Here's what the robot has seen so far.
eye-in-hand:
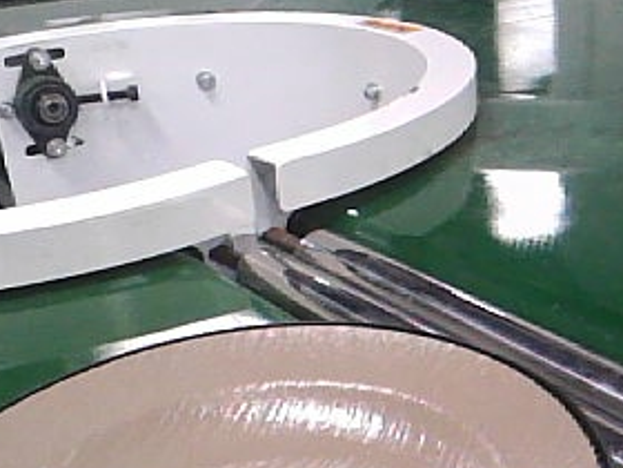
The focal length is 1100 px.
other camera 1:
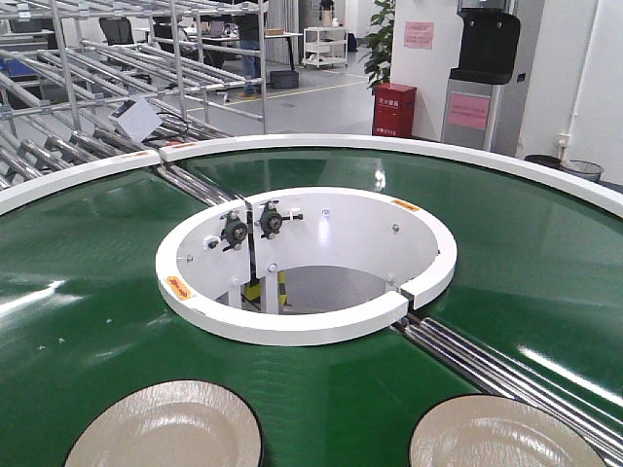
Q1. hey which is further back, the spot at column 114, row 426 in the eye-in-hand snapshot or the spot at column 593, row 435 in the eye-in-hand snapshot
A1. the spot at column 114, row 426 in the eye-in-hand snapshot

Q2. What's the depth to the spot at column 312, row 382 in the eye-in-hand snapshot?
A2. 41.0 centimetres

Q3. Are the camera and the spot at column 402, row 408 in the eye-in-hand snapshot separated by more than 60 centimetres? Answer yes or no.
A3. no

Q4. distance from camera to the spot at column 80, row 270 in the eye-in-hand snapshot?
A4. 61.1 centimetres

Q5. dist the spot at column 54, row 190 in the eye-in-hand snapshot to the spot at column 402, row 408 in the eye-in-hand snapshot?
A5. 78.8 centimetres

